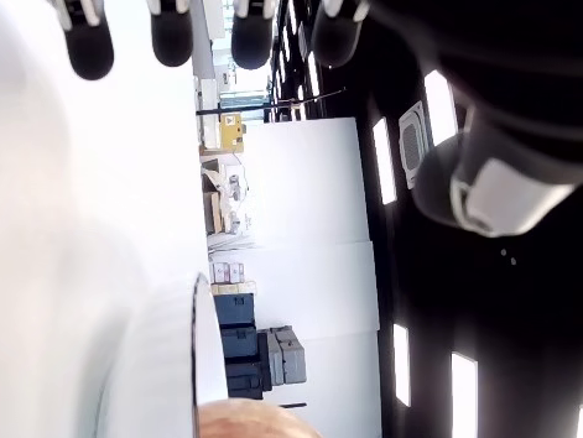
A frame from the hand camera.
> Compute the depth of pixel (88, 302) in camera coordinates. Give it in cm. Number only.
14.4
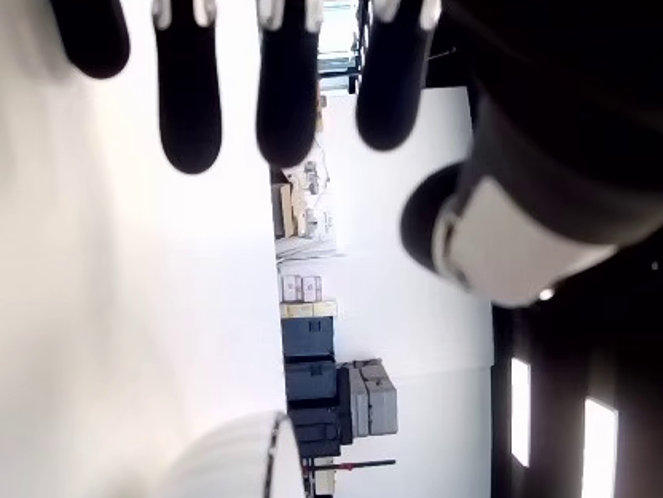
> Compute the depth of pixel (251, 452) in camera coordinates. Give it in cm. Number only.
10.4
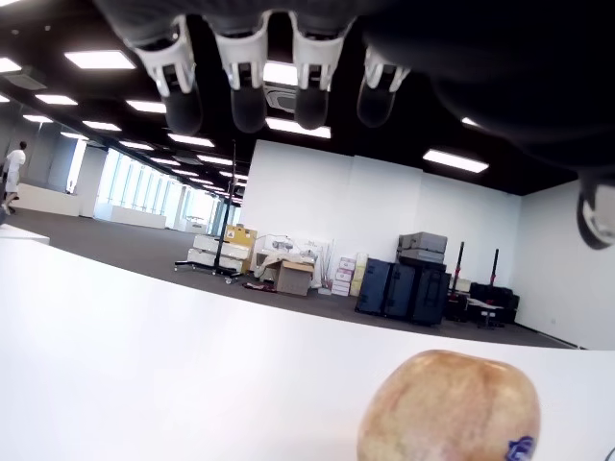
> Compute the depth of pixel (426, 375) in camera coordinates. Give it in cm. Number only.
13.2
